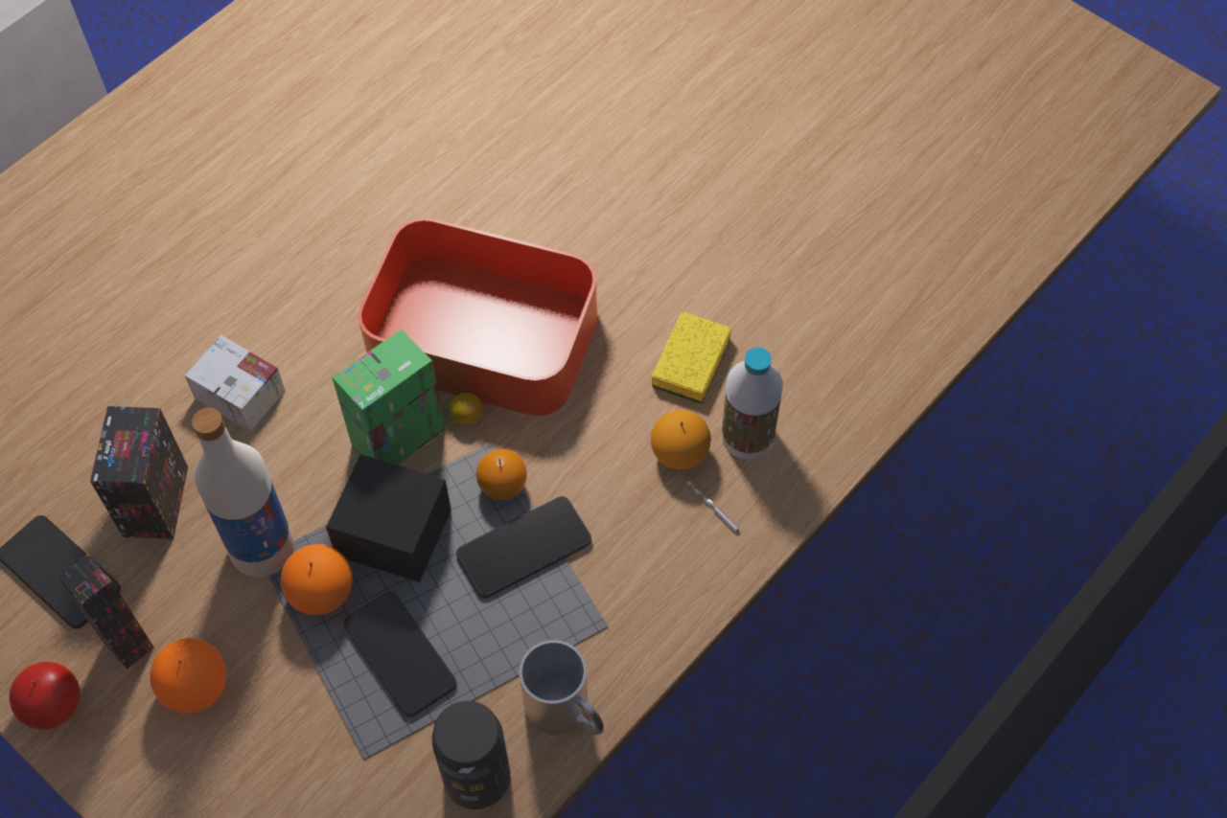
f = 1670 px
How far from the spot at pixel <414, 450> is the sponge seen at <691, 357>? 1 ft
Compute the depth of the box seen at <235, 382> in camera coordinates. 7 ft
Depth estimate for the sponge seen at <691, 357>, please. 7 ft
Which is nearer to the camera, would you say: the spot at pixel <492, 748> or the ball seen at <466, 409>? the spot at pixel <492, 748>
